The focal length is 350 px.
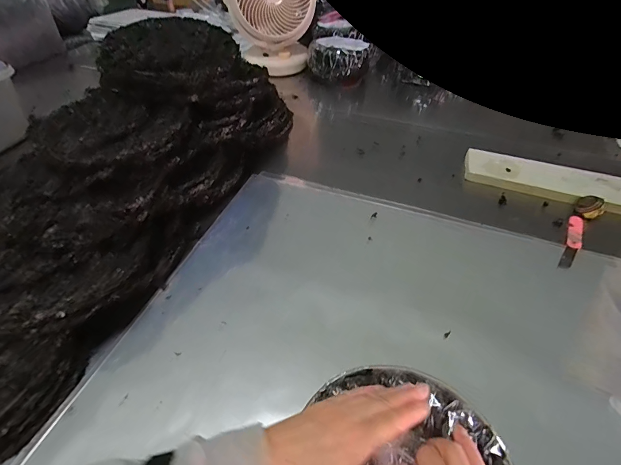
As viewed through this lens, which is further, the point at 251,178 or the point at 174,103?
the point at 251,178

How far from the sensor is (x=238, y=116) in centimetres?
62.3

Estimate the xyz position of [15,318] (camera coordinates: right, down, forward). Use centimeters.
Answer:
(-31.9, 9.3, 38.1)

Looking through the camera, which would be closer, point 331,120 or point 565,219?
point 565,219

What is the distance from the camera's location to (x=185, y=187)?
558mm

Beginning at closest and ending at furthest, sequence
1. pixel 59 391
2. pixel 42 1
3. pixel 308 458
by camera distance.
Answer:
pixel 308 458
pixel 59 391
pixel 42 1

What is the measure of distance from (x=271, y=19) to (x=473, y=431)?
1134mm

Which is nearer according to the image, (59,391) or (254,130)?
(59,391)

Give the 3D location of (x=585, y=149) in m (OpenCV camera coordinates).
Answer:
(0.626, -0.189, 0.801)

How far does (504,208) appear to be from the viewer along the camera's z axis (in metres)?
0.643

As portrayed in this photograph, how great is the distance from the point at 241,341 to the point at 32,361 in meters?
0.224

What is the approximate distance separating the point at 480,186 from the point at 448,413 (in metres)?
0.497

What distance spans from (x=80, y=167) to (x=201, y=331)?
262 mm

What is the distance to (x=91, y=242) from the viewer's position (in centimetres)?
43.8

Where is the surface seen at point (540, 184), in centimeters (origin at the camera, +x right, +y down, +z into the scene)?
(43.6, -9.0, 66.6)

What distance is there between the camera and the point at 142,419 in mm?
376

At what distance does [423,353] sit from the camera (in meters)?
0.441

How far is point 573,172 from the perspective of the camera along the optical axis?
68.6 centimetres

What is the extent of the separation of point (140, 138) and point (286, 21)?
0.791 meters

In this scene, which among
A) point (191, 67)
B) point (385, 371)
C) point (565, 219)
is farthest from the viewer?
point (565, 219)

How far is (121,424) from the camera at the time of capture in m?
0.370

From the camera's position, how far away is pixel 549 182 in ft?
2.190

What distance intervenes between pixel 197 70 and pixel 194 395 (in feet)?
1.418
